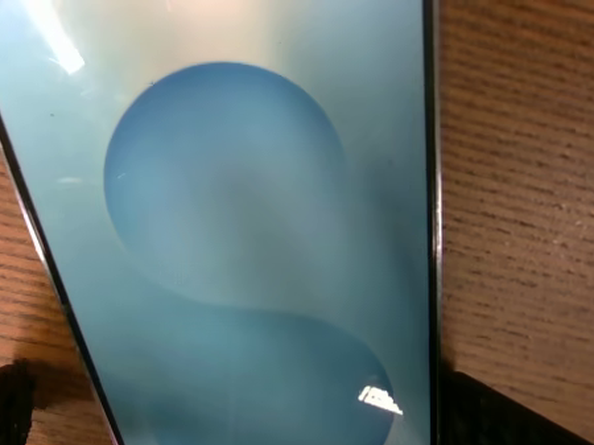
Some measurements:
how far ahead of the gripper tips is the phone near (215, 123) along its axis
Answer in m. 0.006
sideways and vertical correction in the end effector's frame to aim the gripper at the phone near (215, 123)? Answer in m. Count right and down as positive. [-0.003, -0.057]
